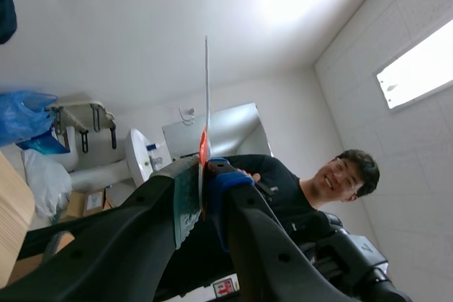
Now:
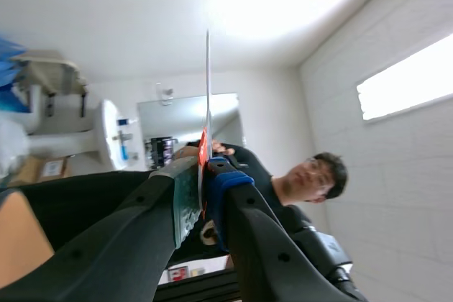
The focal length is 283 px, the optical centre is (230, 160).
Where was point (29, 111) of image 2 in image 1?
[68, 151]
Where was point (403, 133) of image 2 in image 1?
[433, 116]
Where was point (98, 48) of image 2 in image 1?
[120, 83]
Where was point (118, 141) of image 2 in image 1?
[149, 166]
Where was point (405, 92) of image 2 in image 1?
[428, 74]
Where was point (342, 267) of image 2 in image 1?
[378, 267]
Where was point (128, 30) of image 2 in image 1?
[144, 62]
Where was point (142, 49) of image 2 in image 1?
[159, 77]
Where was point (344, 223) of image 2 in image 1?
[386, 217]
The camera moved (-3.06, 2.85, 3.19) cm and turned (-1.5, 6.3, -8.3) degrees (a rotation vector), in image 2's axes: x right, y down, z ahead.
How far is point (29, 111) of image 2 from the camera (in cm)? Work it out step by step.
Same point in image 1: (68, 151)
Lens distortion: small
Corrected for the turn = (68, 151) rotated by (1.5, -6.3, 8.3) degrees = (27, 115)
Parallax in y = 115 − 111 = 4 px, too small to triangulate
Depth ≈ 198.4 cm
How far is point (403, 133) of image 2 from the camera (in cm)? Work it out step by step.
Same point in image 1: (433, 116)
Lens distortion: small
Corrected for the turn = (433, 116) rotated by (1.5, -6.3, 8.3) degrees = (394, 137)
Parallax in x = 394 − 403 = -9 px, too small to triangulate
Depth ≈ 177.2 cm
